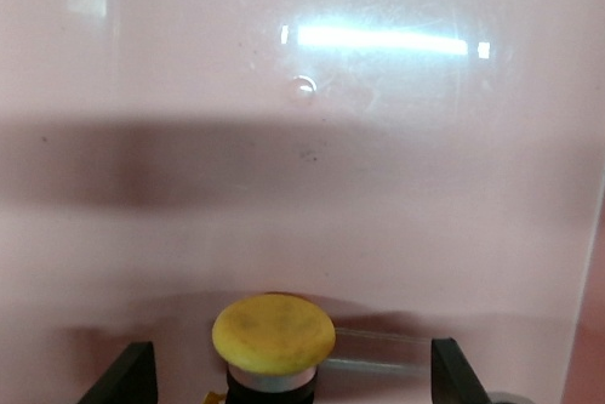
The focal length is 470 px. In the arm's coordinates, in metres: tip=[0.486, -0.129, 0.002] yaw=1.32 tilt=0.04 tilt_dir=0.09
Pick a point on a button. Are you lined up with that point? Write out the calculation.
Button: at (272, 368)
Spot straight below the gripper: (294, 352)
Error right in the picture ≈ -0.005 m
Error up in the picture ≈ 0.008 m, after correcting for the viewing angle (in raw pixels, the point is below the landing spot)
Picture right, in the arm's axes = (cos(yaw), sin(yaw)) = (cos(1.32), sin(1.32)) = (0.248, 0.969)
Picture up, in the arm's axes = (-sin(yaw), cos(yaw)) = (-0.969, 0.248)
Move = error right × picture right + error up × picture up = -0.005 × (0.248, 0.969) + 0.008 × (-0.969, 0.248) = (-0.009, -0.003) m
Target = tip + move = (0.486, -0.129) + (-0.009, -0.003) = (0.477, -0.132) m
Length of the move = √((-0.009)² + (-0.003)²) = 0.009 m
Lined up (within 0.02 m)? 0.009 < 0.02, so yes
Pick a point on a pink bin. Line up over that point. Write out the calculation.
Pink bin: at (323, 131)
Spot straight below the gripper: (294, 352)
Error right in the picture ≈ 0.011 m
Error up in the picture ≈ 0.076 m
Picture right, in the arm's axes = (cos(yaw), sin(yaw)) = (cos(1.32), sin(1.32)) = (0.248, 0.969)
Picture up, in the arm's axes = (-sin(yaw), cos(yaw)) = (-0.969, 0.248)
Move = error right × picture right + error up × picture up = 0.011 × (0.248, 0.969) + 0.076 × (-0.969, 0.248) = (-0.071, 0.030) m
Target = tip + move = (0.486, -0.129) + (-0.071, 0.030) = (0.415, -0.099) m
Length of the move = √((-0.071)² + 0.030²) = 0.077 m
Already lined up (within 0.02 m)? 0.077 ≥ 0.02, so no
